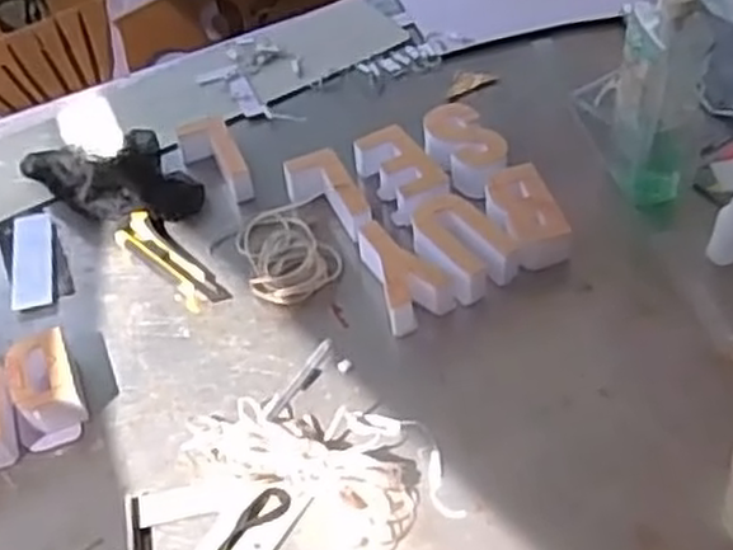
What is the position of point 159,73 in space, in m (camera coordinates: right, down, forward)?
(-0.274, -0.269, 1.251)

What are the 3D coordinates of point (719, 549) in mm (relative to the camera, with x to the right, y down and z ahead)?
(292, 226, 765)

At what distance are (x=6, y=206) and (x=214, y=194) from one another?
0.24 meters

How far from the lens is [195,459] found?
32.65 inches

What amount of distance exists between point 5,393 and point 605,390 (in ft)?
1.80

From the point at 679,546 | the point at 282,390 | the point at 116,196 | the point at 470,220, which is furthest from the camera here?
the point at 116,196

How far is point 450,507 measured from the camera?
0.79 meters

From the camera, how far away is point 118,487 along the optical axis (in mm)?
837

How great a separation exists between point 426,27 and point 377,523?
29.38 inches

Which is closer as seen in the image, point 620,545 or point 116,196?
point 620,545

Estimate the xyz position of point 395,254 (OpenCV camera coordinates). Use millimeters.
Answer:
(29, -20, 914)

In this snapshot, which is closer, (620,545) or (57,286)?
(620,545)

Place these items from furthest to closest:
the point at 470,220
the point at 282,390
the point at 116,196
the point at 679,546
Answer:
the point at 116,196
the point at 470,220
the point at 282,390
the point at 679,546

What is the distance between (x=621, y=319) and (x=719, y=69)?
1.454 ft

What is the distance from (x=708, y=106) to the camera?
109.9cm

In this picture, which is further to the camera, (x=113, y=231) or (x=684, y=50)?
(x=113, y=231)

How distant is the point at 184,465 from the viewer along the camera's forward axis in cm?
83.1

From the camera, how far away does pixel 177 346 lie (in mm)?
934

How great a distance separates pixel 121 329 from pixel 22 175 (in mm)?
305

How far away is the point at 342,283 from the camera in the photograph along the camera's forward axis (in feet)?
3.21

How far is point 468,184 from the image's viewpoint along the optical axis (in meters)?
1.04

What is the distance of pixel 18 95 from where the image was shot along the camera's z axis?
1.95 meters

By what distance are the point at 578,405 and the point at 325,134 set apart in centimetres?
49.6
